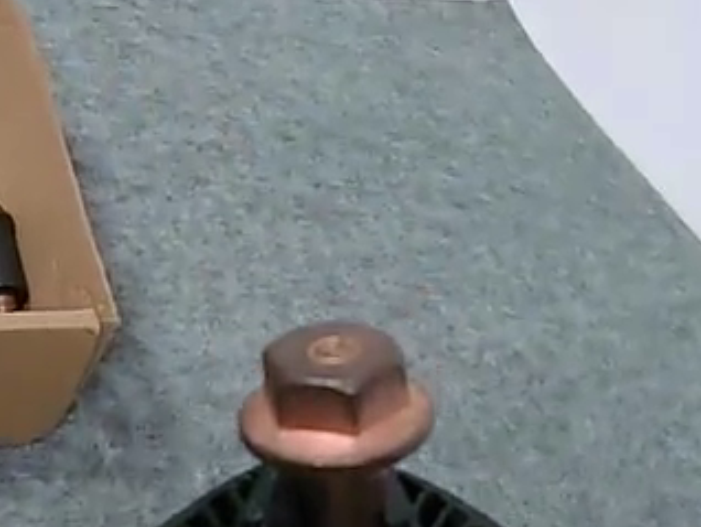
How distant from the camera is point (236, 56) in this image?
64.2cm

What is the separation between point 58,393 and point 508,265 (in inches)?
11.79

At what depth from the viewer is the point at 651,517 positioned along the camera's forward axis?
45.7 centimetres

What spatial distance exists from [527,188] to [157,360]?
314 millimetres

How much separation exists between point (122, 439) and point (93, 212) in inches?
5.39

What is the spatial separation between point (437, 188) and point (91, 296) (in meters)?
0.304

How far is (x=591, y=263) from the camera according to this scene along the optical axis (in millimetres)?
608

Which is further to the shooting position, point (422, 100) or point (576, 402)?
point (422, 100)

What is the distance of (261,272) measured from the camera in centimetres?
49.1

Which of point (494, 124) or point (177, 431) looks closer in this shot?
point (177, 431)

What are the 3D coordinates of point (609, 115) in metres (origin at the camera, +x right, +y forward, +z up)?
(0.170, 0.661, 0.097)

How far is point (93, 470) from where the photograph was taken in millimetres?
366

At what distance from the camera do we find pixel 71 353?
1.097 ft

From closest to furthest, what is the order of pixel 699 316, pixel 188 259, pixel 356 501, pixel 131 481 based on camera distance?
pixel 356 501 → pixel 131 481 → pixel 188 259 → pixel 699 316

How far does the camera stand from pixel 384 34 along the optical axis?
73.5 centimetres

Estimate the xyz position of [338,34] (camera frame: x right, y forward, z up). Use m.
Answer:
(-0.008, 0.713, 0.160)

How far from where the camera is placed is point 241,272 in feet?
1.591

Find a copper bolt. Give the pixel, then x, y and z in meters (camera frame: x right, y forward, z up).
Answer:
(333, 468), at (-0.002, 0.113, -0.023)
